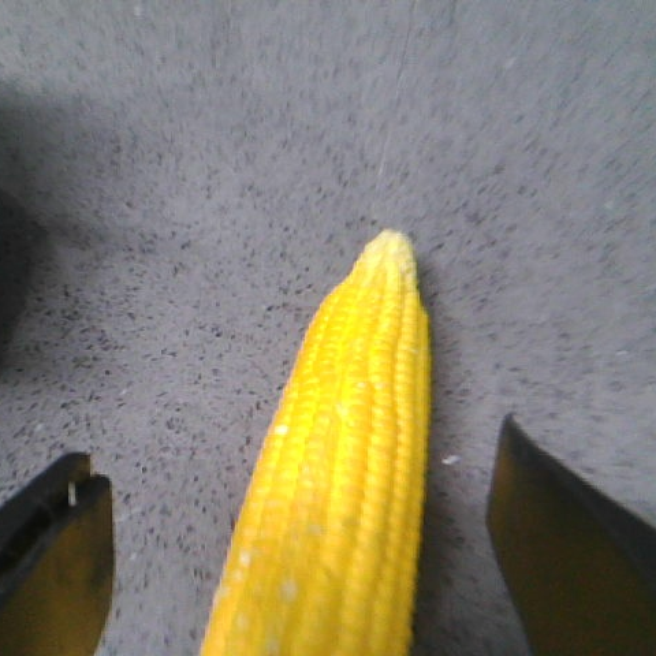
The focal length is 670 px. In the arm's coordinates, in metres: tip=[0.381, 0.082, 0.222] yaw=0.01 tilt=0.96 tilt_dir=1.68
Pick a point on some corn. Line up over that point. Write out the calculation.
Corn: pixel (334, 480)
Spot straight below the gripper: (334, 576)
Error right in the picture ≈ 0.001 m
Error up in the picture ≈ 0.024 m
Picture right, in the arm's axes = (cos(yaw), sin(yaw)) = (cos(0.01), sin(0.01)) = (1.000, 0.010)
Picture up, in the arm's axes = (-sin(yaw), cos(yaw)) = (-0.010, 1.000)
Move = error right × picture right + error up × picture up = 0.001 × (1.000, 0.010) + 0.024 × (-0.010, 1.000) = (0.001, 0.024) m
New position = tip + move = (0.381, 0.082) + (0.001, 0.024) = (0.382, 0.106) m
Distance to move = √(0.001² + 0.024²) = 0.024 m
Already lined up (within 0.02 m)? 0.024 ≥ 0.02, so no
